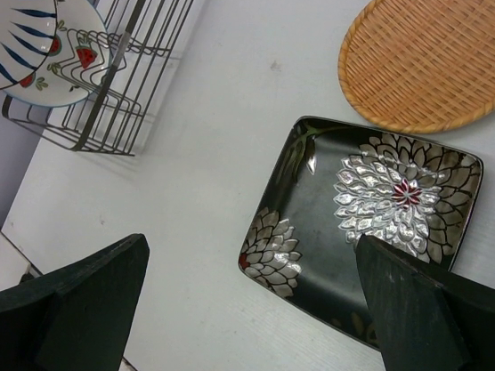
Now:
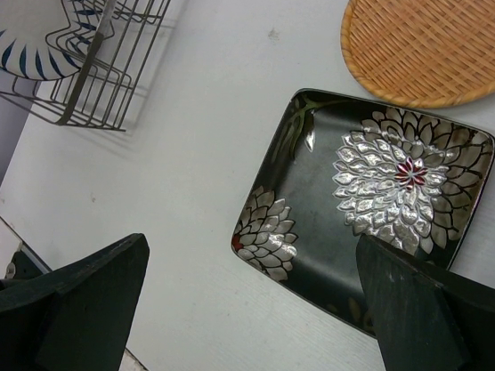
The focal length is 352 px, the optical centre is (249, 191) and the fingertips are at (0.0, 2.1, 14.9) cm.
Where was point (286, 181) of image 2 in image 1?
[289, 203]
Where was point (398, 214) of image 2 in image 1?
[396, 232]
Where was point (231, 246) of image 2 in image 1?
[238, 265]
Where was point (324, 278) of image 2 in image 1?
[328, 294]
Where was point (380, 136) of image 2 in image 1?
[377, 159]
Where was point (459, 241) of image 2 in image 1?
[454, 256]
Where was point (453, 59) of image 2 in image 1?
[441, 89]
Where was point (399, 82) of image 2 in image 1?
[393, 110]
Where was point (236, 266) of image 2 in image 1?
[243, 284]
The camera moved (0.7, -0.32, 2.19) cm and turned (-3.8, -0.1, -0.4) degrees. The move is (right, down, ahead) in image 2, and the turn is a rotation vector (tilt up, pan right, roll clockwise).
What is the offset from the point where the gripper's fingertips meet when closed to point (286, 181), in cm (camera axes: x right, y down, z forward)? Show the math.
Match in image 1: (289, 203)
Lens distortion: small
Without the rotation = (289, 203) rotated by (3.8, 0.1, 0.4) degrees = (290, 180)
Parallax in x = 290 − 286 = 4 px, too small to triangulate
Estimated depth ≈ 36.9 cm
Right of the camera = (x − centre x) × depth / focal length = (286 − 249) × 36.9 / 352 = 3.9 cm
Down from the camera = (y − centre y) × depth / focal length = (181 − 191) × 36.9 / 352 = -1.0 cm
Offset = (right, down, depth) − fingertips = (3.9, -1.0, 36.9) − (0.0, 2.1, 14.9) = (3.9, -3.1, 22.0) cm
Would closing now pinch that exact spot? no
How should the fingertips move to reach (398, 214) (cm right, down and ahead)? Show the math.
Match in image 1: (396, 232)
Lens distortion: small
Without the rotation = (396, 232) rotated by (3.8, 0.1, 0.4) degrees = (396, 210)
Parallax in y = 210 − 214 = -4 px, too small to triangulate
Estimated depth ≈ 31.3 cm
Right of the camera ≈ 13.4 cm
Down from the camera ≈ 2.1 cm
Offset = (right, down, depth) − fingertips = (13.4, 2.1, 31.3) − (0.0, 2.1, 14.9) = (13.4, 0.0, 16.4) cm
Would closing now pinch that exact spot? no
